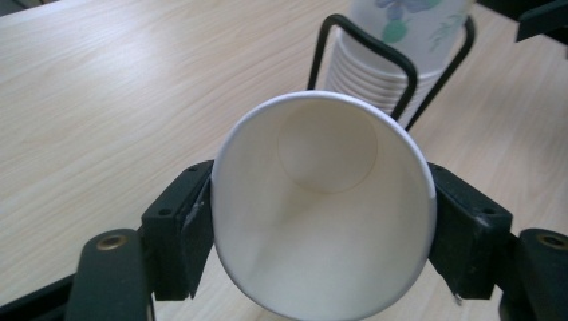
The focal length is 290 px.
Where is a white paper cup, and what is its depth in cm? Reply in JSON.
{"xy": [324, 197], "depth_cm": 12.8}
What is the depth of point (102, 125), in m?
0.255
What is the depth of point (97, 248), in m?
0.063
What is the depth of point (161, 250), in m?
0.067
